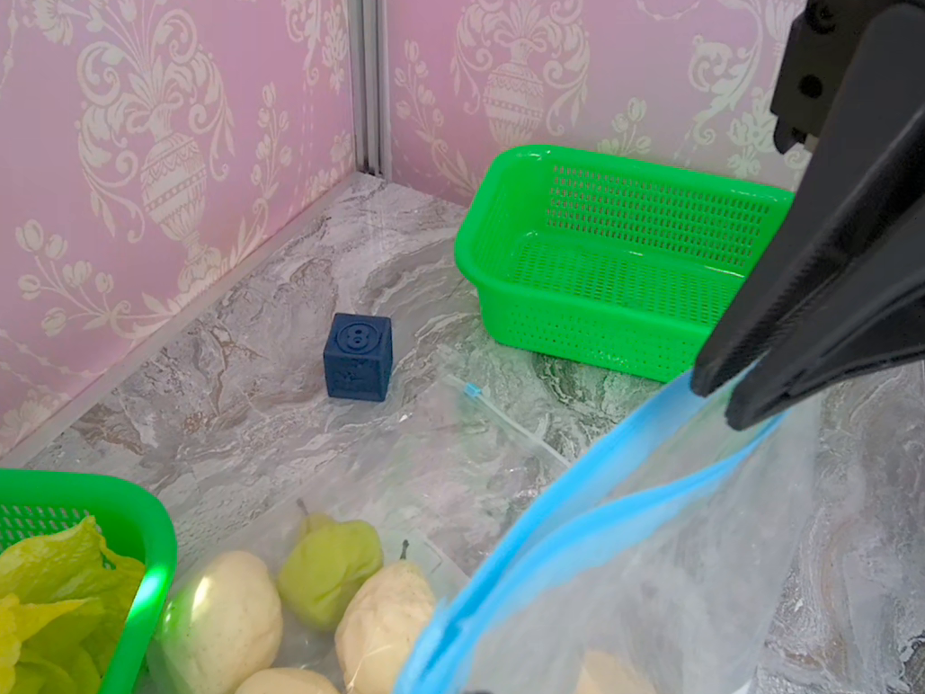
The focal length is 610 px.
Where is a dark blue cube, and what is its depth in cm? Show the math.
Location: (360, 334)
Opposite edges: (323, 354), (393, 360)
Apparent size = √((393 - 323)² + (360 - 354)²) = 70 px
Real size ≈ 6.1 cm
Depth = focal length × real size / apparent size = 610 × 6.1 / 70 = 53.2 cm
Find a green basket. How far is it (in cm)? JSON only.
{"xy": [607, 252], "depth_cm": 73.4}
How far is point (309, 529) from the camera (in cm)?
44.8
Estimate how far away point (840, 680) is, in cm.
42.5
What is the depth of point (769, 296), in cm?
12.5
